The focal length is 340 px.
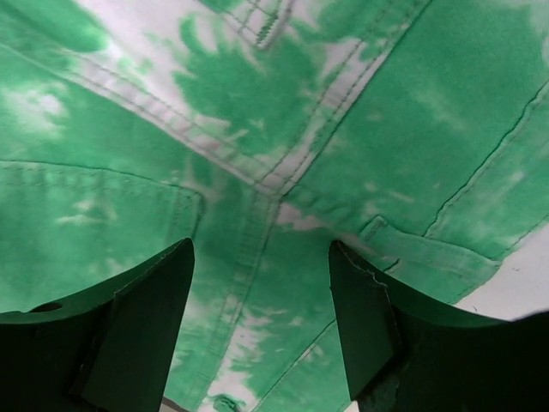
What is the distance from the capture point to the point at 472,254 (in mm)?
137

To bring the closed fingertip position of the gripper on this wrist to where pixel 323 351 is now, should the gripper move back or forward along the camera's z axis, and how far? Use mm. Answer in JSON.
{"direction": "forward", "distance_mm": 34}

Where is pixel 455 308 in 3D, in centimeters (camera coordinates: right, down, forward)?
(4.2, 2.3, 7.7)

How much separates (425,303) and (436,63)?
7.2cm

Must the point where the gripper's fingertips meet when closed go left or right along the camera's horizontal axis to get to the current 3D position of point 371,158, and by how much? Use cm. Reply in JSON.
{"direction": "right", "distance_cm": 4.1}

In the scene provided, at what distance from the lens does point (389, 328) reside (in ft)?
0.236

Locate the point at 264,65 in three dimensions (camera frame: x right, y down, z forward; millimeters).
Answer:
(-3, -47, 109)

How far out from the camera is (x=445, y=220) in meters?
0.129

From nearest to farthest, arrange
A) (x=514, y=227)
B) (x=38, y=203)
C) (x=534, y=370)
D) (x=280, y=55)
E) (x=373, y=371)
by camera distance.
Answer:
1. (x=534, y=370)
2. (x=373, y=371)
3. (x=280, y=55)
4. (x=514, y=227)
5. (x=38, y=203)

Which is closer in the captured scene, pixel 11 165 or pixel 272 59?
pixel 272 59

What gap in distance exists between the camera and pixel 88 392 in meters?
0.071

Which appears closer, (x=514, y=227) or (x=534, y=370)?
(x=534, y=370)

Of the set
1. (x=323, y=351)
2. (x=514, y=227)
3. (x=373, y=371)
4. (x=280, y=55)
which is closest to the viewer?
(x=373, y=371)

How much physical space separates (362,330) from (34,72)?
142mm

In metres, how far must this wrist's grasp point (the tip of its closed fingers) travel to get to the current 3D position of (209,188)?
0.035

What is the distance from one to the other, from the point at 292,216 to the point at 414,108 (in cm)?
6.1

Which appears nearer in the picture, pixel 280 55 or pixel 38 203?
pixel 280 55

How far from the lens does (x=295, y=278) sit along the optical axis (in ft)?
0.519

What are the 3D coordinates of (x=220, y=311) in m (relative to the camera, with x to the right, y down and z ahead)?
(-0.029, 0.053, 0.178)

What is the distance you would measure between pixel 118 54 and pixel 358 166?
93mm

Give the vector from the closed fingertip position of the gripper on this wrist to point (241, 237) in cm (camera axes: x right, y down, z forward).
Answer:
(-0.9, -0.5, 0.1)

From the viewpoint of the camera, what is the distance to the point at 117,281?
9.5 centimetres

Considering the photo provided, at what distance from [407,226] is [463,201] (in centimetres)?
2.2

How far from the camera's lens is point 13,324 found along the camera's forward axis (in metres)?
0.048

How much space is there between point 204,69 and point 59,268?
12.9 centimetres

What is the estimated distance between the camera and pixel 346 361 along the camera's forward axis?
114mm

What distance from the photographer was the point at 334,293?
0.140 m
